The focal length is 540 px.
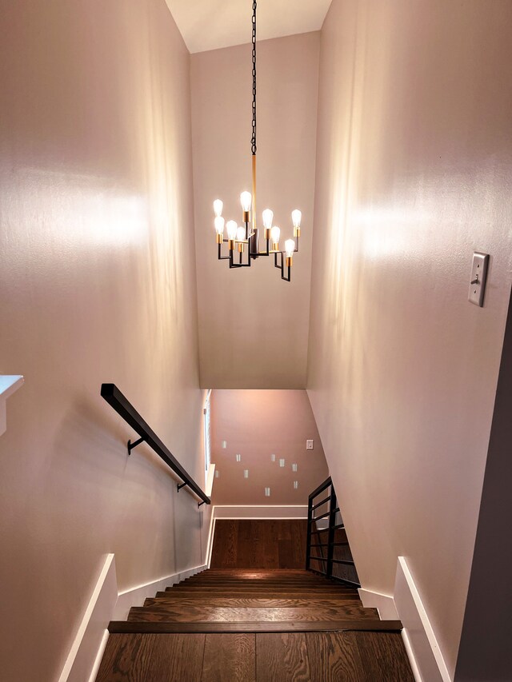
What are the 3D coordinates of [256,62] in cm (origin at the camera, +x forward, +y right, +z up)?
(455, 0, 235)

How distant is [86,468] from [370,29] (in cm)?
241

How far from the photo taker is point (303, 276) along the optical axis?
518 cm

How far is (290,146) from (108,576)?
152 inches

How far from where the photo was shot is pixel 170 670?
6.04ft

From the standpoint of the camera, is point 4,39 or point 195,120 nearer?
point 4,39

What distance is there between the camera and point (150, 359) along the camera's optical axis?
3000 millimetres

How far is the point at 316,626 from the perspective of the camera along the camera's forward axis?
2.05 metres

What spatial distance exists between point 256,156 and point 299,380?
7.36ft

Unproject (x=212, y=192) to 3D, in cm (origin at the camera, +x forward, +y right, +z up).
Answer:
(489, -39, 135)

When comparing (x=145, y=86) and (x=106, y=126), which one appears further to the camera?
(x=145, y=86)

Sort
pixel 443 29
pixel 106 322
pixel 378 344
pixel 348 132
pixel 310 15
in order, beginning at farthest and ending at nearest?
pixel 310 15 → pixel 348 132 → pixel 378 344 → pixel 106 322 → pixel 443 29

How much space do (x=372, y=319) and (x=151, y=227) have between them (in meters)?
1.37

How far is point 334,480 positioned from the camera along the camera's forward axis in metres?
3.75

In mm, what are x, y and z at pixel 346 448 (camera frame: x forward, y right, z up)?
(3328, 559, -665)

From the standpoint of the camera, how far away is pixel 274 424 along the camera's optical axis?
7.39 metres

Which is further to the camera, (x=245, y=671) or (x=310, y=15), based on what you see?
(x=310, y=15)

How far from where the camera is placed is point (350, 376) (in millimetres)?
3207

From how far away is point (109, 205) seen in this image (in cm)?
216

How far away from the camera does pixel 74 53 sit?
5.68ft

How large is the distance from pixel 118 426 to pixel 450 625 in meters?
1.43

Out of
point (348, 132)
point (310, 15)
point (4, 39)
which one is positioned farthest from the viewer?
point (310, 15)

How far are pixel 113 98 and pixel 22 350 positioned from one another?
1352 millimetres
